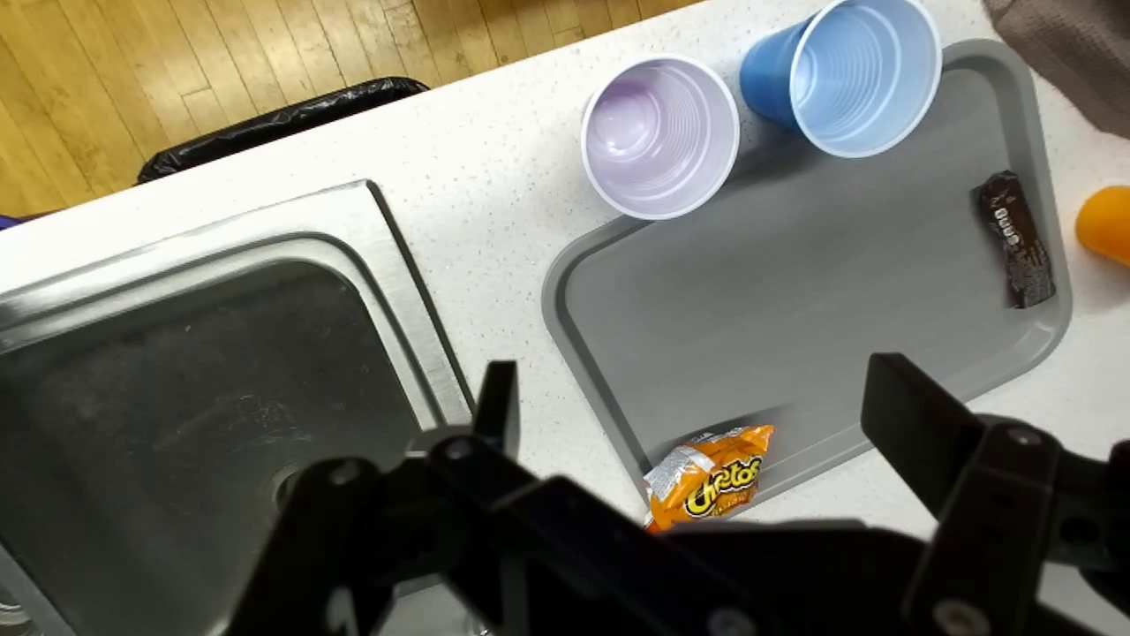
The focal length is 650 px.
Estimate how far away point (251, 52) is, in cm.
120.1
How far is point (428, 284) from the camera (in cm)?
50.0
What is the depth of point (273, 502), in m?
0.698
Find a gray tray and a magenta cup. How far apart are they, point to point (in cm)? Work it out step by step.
Gray tray: at (724, 310), depth ≈ 53.6 cm
Magenta cup: at (660, 113), depth ≈ 46.2 cm
Gap in the image plane ≈ 15.3 cm
Depth gap = 53.6 - 46.2 = 7.4 cm
Total distance = √(gap in the image plane² + depth gap²) = √(15.3² + 7.4²) = 17.0 cm
